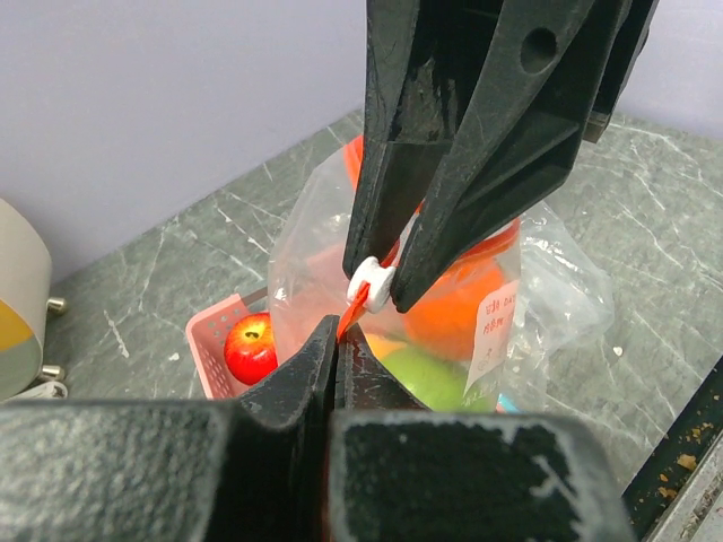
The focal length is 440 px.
Question: How far from the camera would you say pixel (183, 306) is?
Answer: 59 centimeters from the camera.

Question: Give the depth of pixel (641, 173) relative to the camera.
Answer: Pixel (641, 173) sits about 63 centimeters away.

Question: Looking at this photo, is pixel (292, 77) farther from the camera than pixel (99, 429)? Write 1 for yes and 0 for no.
Answer: 1

Question: Could you estimate how far pixel (371, 97) is from the camera?
Answer: About 13 centimeters from the camera.

Question: Does pixel (442, 132) lie farther from the camera than pixel (601, 174)? Write 1 for yes and 0 for no.
Answer: 0

Question: What's the distance between pixel (99, 429) and pixel (183, 306)?
Answer: It's about 60 centimeters.

Question: How far would I have to move to get from pixel (601, 174) to pixel (442, 132) in a straight line?
Answer: ~61 centimeters

